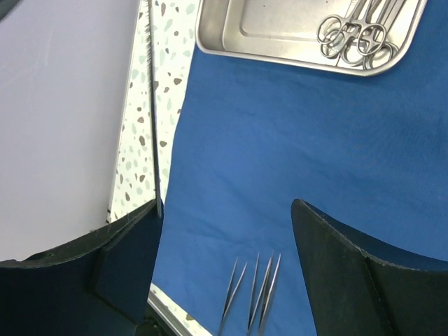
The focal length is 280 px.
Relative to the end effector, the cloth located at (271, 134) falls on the right.
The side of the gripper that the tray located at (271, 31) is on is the right.
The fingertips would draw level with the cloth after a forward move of 167 millimeters.
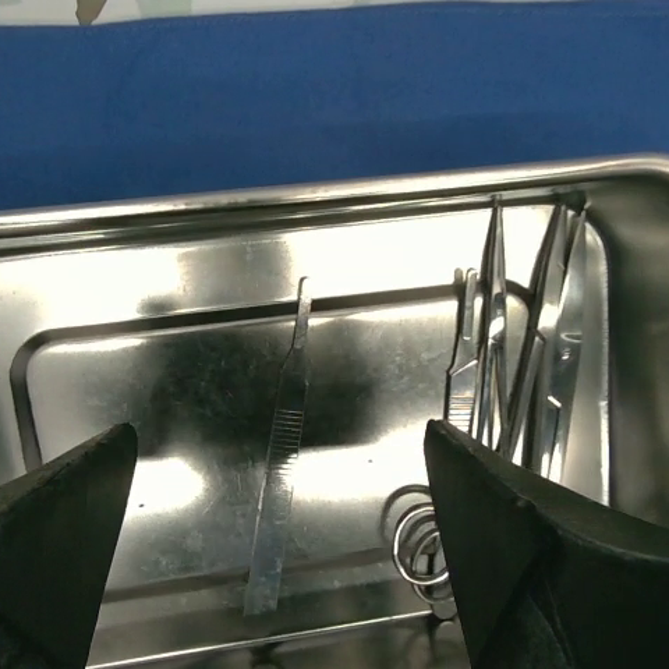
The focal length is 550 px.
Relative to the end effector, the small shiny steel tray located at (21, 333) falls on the left.
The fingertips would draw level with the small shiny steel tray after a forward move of 34 millimeters.
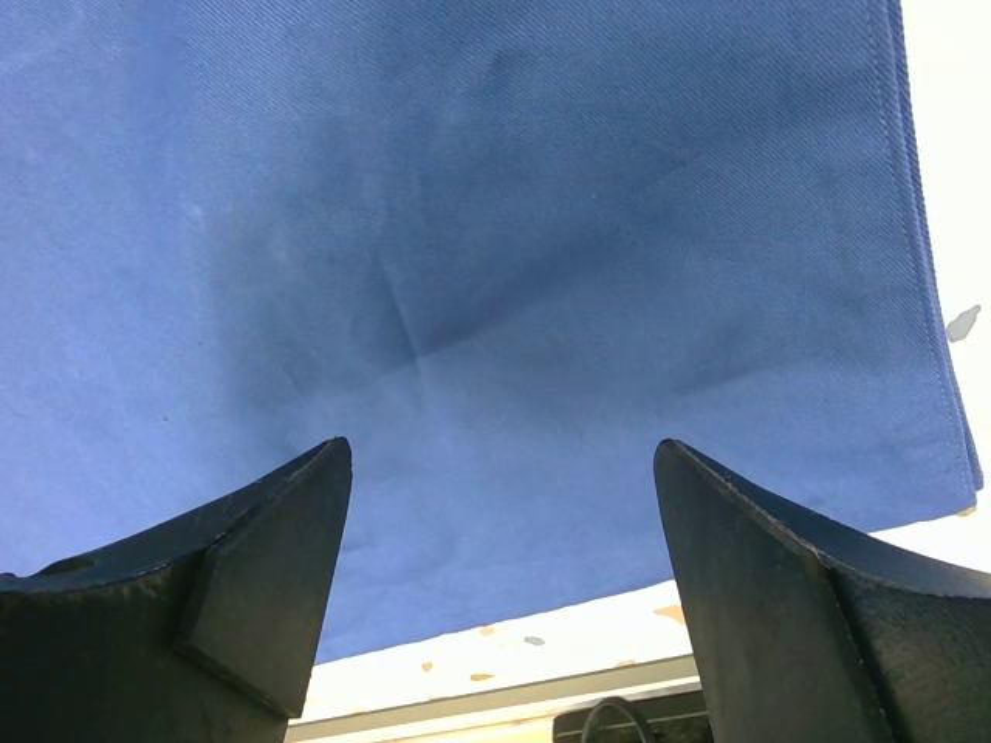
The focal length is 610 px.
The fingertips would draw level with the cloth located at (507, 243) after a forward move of 31 millimeters.
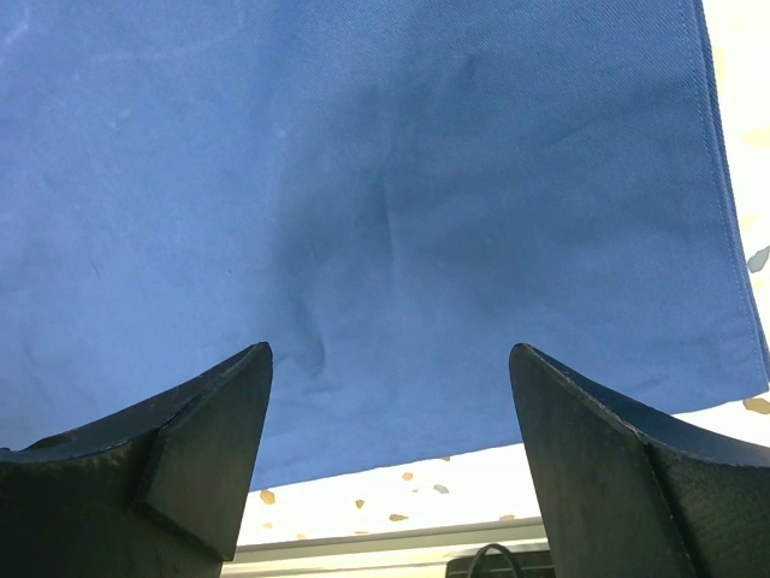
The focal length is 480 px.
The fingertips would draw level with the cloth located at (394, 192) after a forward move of 65 millimeters.
